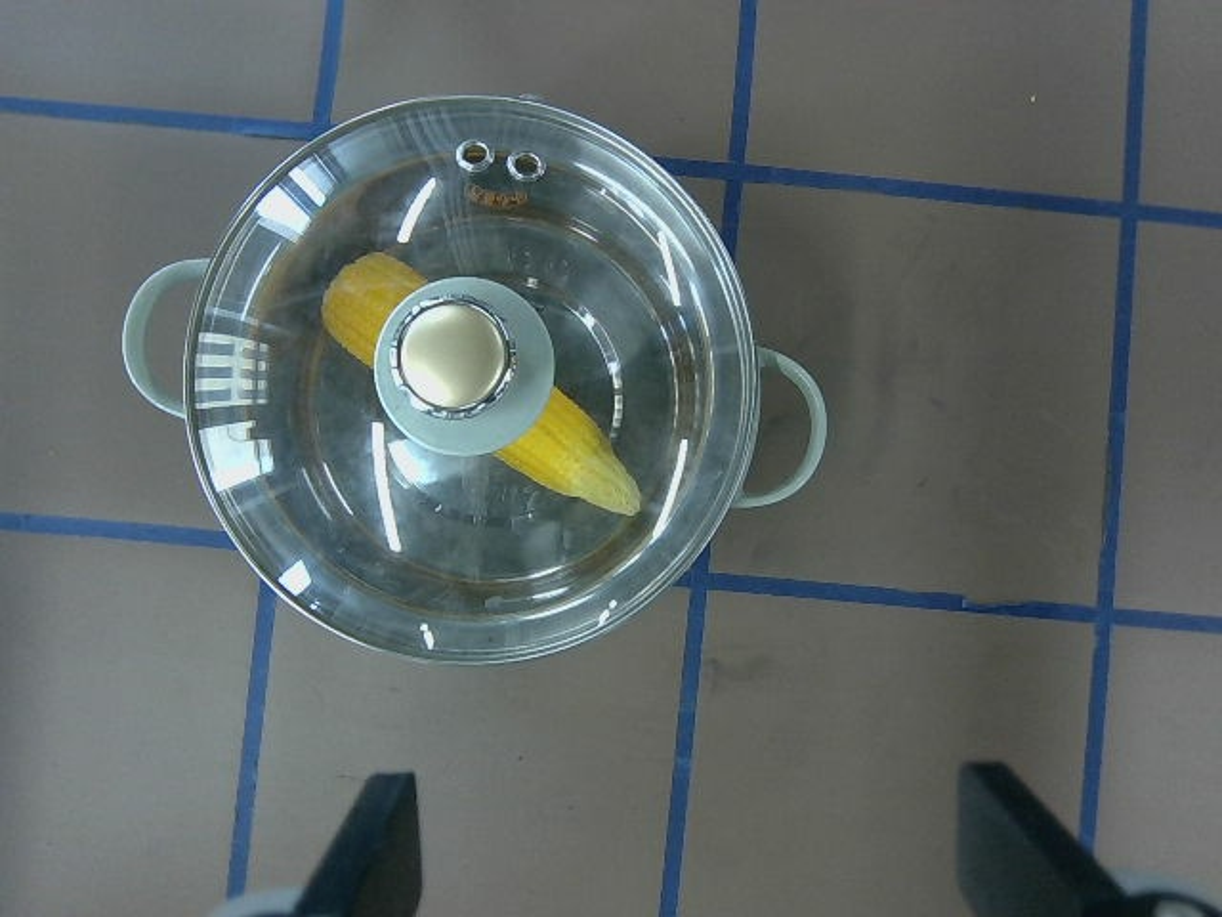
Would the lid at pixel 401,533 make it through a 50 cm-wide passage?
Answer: Yes
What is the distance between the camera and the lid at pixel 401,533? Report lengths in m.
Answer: 0.445 m.
